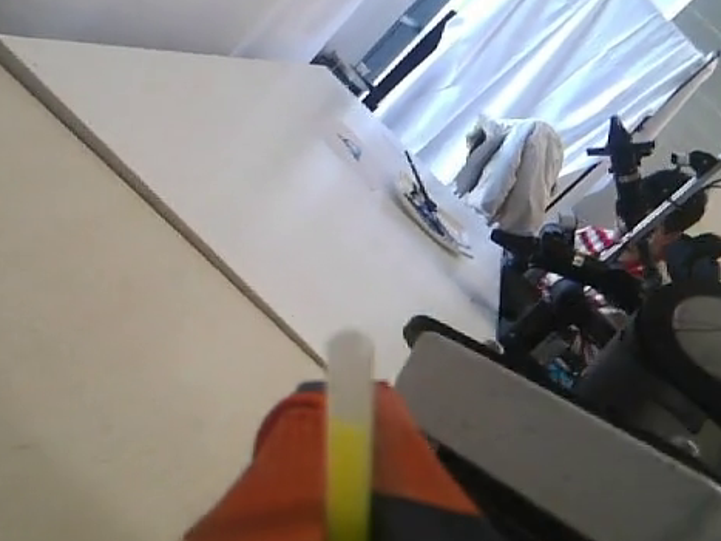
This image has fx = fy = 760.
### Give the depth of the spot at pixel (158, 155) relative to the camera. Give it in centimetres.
88.3

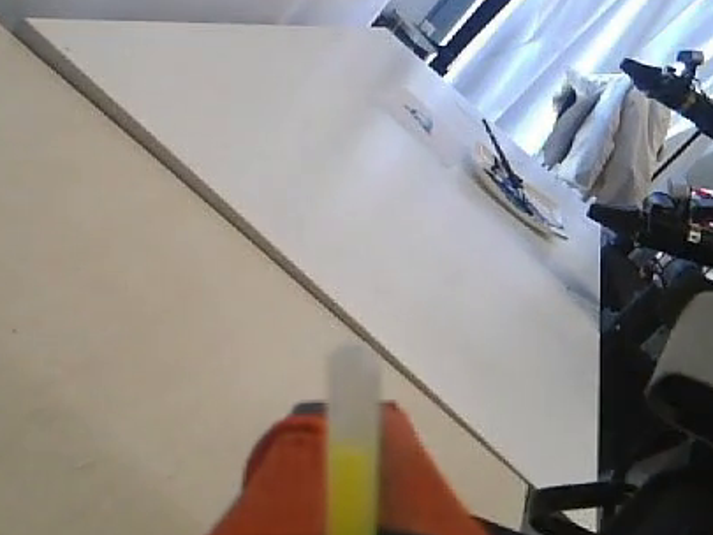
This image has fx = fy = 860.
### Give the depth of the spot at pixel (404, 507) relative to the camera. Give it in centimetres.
8.9

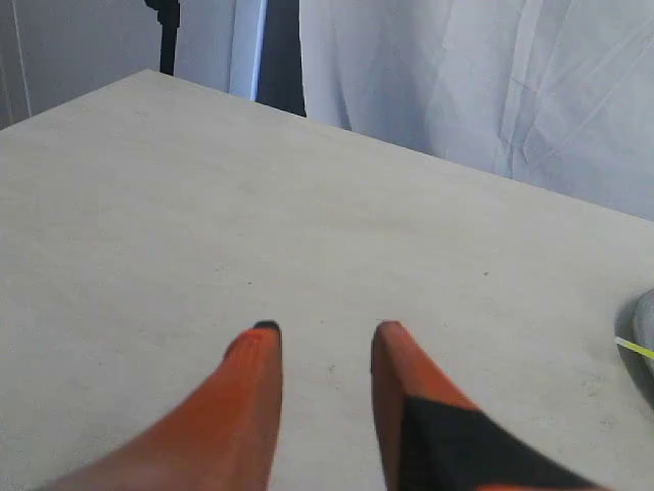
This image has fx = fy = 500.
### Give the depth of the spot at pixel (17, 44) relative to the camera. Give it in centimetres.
112.5

